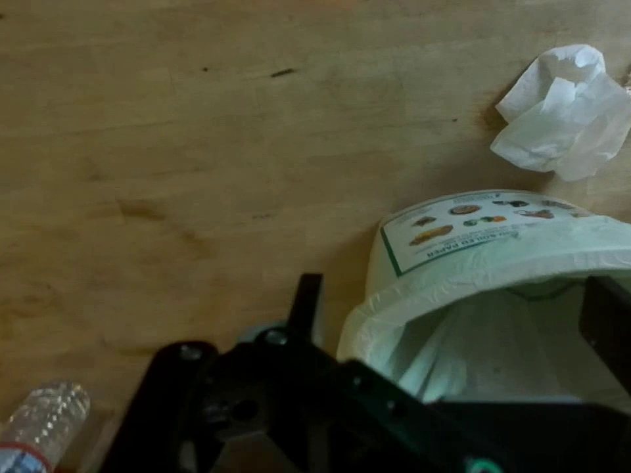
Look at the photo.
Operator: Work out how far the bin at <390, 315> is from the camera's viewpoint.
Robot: 11.6 inches.
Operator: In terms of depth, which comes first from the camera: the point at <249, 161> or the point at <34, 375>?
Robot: The point at <249, 161>.
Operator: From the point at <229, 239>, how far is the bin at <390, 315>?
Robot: 9.6 inches.
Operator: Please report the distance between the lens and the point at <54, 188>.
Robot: 18.6 inches.
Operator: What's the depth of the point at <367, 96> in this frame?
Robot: 17.1 inches.
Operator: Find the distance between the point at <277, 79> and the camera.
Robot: 16.9 inches.
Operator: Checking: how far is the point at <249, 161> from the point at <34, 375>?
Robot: 13.6 inches.
